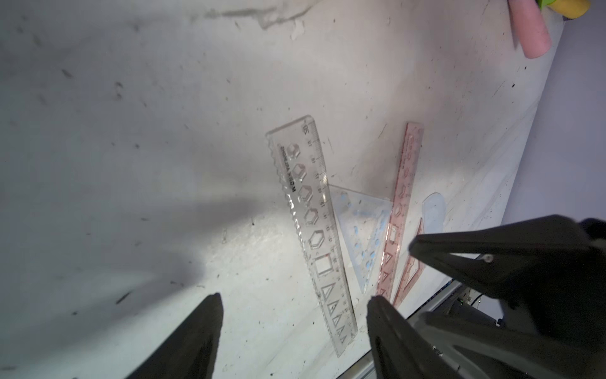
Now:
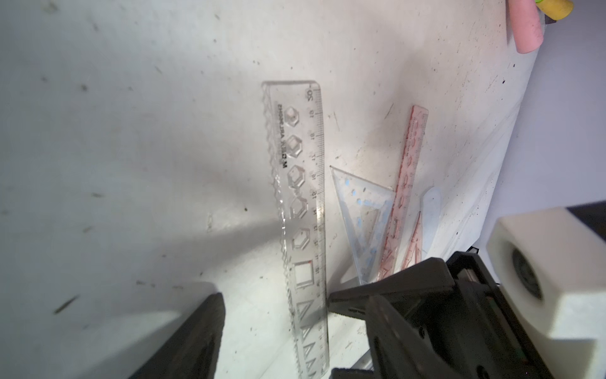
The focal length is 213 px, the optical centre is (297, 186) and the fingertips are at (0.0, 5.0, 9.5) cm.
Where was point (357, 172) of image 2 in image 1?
[352, 186]
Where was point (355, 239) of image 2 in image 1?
[353, 245]
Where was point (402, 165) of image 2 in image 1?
[398, 177]
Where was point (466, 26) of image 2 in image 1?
[463, 42]
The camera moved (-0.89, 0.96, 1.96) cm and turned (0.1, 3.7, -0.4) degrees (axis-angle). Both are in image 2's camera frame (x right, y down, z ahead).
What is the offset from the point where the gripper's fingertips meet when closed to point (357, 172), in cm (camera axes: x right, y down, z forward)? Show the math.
In image 1: (352, 186)
Lens distortion: small
Corrected for the turn = (352, 186) rotated by (-0.1, -3.7, 0.4) degrees = (338, 187)
Disparity in x = 338 − 357 = -19 px
Pixels from centre = 338 − 297 = 41 px
Depth = (focal length × move right − pixels from centre × move ahead) / disparity = (213 × (-0.89) − 41 × 1.96) / (-19) = (-189.57 − 80.36) / (-19) = -269.93 / (-19) = 14.2 cm
Right of the camera = (x − centre x) × depth / focal length = (357 − 297) × 14.2 / 213 = 4.0 cm
Down from the camera = (y − centre y) × depth / focal length = (172 − 186) × 14.2 / 213 = -0.9 cm
Offset = (right, down, depth) − fingertips = (4.0, -0.9, 14.2) − (0.0, 5.0, 9.5) = (4.0, -5.9, 4.7) cm
Would closing now pinch that exact spot? no
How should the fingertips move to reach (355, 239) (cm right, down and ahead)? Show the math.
In image 1: (353, 245)
Lens distortion: small
Corrected for the turn = (353, 245) rotated by (-0.1, -3.7, 0.4) degrees = (338, 245)
Disparity in x = 338 − 355 = -17 px
Pixels from centre = 338 − 297 = 41 px
Depth = (focal length × move right − pixels from centre × move ahead) / disparity = (213 × (-0.89) − 41 × 1.96) / (-17) = (-189.57 − 80.36) / (-17) = -269.93 / (-17) = 15.9 cm
Right of the camera ≈ 4.3 cm
Down from the camera ≈ 3.7 cm
Offset = (right, down, depth) − fingertips = (4.3, 3.7, 15.9) − (0.0, 5.0, 9.5) = (4.3, -1.3, 6.4) cm
Would closing now pinch that exact spot? no
